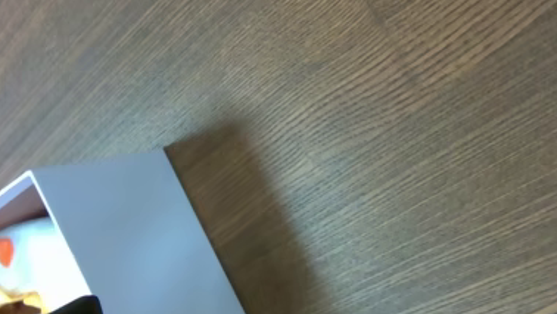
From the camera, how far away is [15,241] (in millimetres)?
312

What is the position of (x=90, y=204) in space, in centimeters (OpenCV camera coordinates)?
(-9.7, 2.5, 26.8)

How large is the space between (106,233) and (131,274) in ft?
0.083

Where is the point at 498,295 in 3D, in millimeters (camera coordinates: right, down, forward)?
(113, 71, 233)

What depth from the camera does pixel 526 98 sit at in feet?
0.704

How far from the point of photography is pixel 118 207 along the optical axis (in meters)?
0.280

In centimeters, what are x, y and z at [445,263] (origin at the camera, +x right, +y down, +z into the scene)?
(8.9, 5.6, 24.5)

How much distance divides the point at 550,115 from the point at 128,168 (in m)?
0.236

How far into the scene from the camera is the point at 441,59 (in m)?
0.232

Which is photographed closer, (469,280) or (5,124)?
(469,280)

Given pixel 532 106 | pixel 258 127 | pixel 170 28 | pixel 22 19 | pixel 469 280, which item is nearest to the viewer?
pixel 532 106

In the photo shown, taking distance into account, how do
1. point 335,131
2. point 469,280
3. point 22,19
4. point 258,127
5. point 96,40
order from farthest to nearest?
point 22,19, point 96,40, point 258,127, point 335,131, point 469,280

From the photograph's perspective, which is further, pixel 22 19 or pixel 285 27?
pixel 22 19

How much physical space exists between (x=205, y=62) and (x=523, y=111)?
0.187 meters

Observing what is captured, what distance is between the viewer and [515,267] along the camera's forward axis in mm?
228

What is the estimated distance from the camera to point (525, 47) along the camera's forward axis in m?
0.212

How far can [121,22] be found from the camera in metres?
0.331

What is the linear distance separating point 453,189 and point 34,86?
312 mm

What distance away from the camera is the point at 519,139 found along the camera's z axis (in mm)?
219

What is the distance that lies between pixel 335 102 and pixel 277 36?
52 millimetres

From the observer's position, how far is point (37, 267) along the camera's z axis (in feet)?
1.009

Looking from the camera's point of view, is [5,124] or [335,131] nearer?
[335,131]

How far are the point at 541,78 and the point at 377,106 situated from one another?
0.271ft
